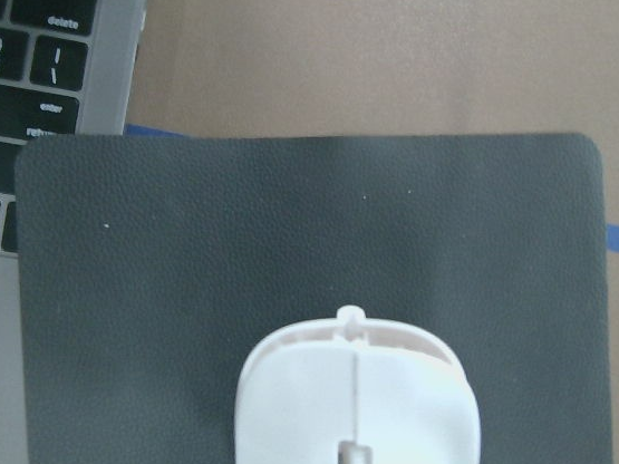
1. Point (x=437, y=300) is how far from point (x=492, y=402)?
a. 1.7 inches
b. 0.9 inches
a
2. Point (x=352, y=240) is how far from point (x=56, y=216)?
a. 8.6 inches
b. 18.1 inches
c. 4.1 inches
c
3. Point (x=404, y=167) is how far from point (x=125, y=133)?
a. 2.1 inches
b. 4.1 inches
b
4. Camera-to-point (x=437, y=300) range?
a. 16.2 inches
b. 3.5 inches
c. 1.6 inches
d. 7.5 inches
d
